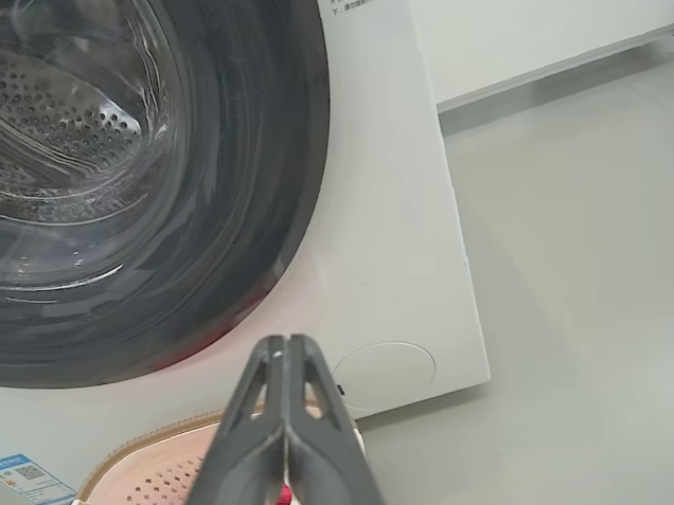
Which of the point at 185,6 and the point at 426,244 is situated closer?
the point at 185,6

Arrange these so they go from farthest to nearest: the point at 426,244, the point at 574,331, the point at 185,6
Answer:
the point at 574,331 → the point at 426,244 → the point at 185,6

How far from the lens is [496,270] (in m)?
0.800

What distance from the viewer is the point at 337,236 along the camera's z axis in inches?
18.03

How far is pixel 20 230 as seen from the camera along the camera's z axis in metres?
0.444

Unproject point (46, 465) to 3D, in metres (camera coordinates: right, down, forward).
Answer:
(-0.344, 0.249, 0.563)

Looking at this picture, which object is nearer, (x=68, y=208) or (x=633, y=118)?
(x=68, y=208)

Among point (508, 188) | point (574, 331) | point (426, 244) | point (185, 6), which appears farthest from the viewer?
point (508, 188)

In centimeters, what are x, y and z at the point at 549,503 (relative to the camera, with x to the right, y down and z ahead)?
(21.2, 24.8, 49.2)

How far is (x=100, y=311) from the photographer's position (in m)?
0.438

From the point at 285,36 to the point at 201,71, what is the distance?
6.7 cm

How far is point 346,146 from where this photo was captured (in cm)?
41.7

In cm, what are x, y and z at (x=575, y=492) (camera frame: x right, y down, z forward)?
(23.7, 23.6, 49.2)

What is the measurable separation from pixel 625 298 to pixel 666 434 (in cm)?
20.7

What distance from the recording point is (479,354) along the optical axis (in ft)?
1.854

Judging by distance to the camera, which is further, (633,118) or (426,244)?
(633,118)

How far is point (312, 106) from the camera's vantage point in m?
0.381

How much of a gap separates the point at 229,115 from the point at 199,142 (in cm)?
3.5

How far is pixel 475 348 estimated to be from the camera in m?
0.560

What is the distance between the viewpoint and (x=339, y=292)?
0.489 meters

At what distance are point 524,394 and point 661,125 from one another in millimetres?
619

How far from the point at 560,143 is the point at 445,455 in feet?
2.256

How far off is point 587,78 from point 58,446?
1210 millimetres
